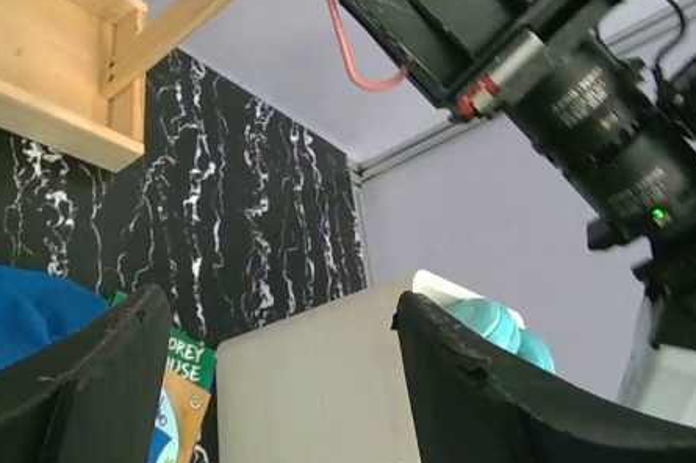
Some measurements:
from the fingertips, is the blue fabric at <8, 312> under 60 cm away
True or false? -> true
